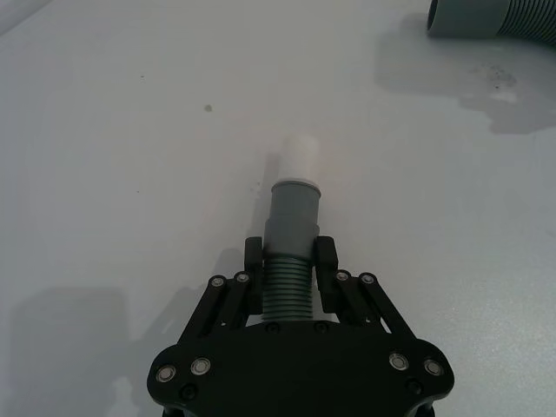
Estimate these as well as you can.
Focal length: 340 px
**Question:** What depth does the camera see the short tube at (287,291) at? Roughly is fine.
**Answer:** The distance from the camera to the short tube at (287,291) is 15 cm.

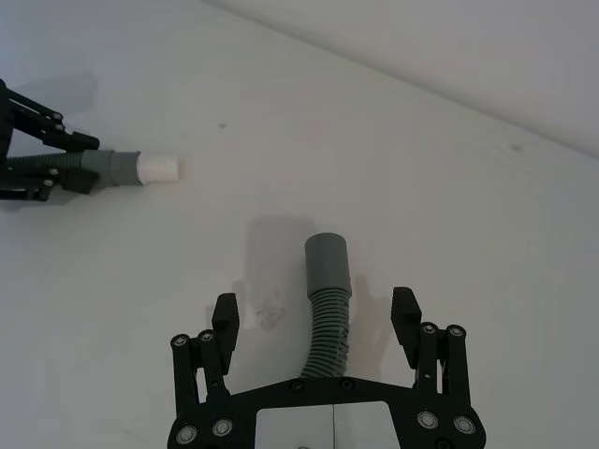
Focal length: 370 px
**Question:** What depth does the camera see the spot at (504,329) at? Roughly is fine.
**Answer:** The distance from the camera to the spot at (504,329) is 24 cm.

